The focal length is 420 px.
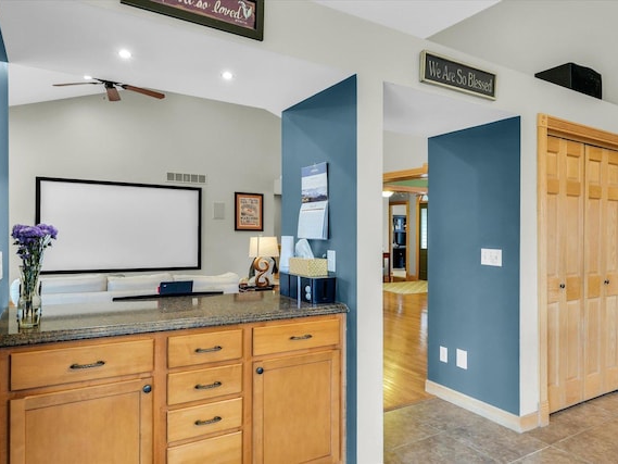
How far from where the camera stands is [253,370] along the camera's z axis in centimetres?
199

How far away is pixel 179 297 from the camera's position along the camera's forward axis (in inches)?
102

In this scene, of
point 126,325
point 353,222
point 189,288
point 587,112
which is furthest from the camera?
point 587,112

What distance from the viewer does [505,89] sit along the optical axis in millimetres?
2808

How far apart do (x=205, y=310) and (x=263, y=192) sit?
665cm

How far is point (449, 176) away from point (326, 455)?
2290mm

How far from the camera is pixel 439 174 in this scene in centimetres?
350

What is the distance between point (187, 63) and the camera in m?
2.10

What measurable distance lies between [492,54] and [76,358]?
4.10 m

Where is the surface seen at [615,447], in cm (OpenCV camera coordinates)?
(195, 137, 267)

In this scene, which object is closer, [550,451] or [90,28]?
[90,28]

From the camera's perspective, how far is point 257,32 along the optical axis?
1.92 m

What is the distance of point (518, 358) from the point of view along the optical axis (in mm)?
2873

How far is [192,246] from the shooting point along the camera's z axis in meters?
7.82

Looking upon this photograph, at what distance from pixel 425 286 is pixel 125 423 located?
30.6ft

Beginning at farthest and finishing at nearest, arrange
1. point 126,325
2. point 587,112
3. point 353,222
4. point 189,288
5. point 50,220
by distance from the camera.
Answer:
point 50,220, point 587,112, point 189,288, point 353,222, point 126,325

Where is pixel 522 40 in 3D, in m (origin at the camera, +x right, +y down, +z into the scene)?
(1.95, -1.74, 3.82)

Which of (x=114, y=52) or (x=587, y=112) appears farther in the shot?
(x=587, y=112)

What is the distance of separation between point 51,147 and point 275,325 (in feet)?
21.3

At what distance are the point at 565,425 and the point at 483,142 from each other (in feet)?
6.89

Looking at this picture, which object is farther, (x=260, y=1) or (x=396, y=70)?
(x=396, y=70)

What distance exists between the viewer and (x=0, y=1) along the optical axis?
1.55 meters

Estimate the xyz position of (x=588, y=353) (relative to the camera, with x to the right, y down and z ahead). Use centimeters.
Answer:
(223, 97, 334)
